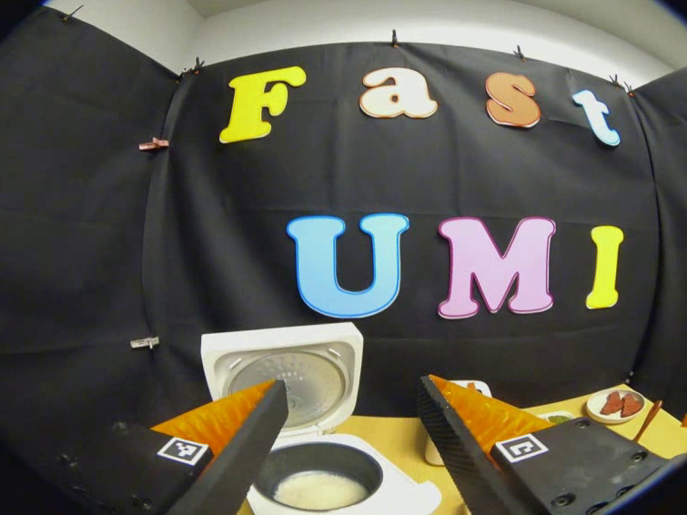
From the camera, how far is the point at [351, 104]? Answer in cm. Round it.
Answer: Approximately 76 cm
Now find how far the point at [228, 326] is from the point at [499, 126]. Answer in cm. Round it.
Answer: Approximately 104 cm
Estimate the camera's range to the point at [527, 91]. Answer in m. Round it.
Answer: Approximately 0.66 m
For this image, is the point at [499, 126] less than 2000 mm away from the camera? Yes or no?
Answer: Yes
